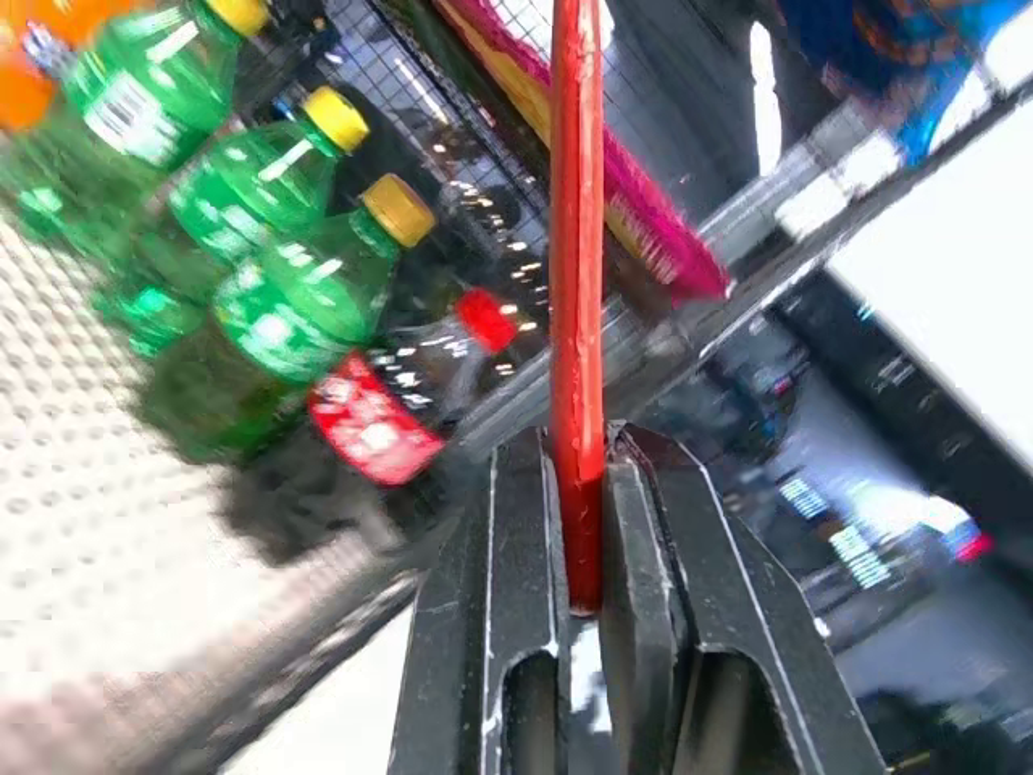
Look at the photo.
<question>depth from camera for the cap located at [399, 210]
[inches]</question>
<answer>10</answer>
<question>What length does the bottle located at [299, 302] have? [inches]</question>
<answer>6</answer>
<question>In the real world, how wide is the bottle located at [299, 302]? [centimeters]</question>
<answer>5</answer>
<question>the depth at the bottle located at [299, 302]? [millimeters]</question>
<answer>254</answer>
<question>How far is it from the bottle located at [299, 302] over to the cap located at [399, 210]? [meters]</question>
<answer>0.06</answer>
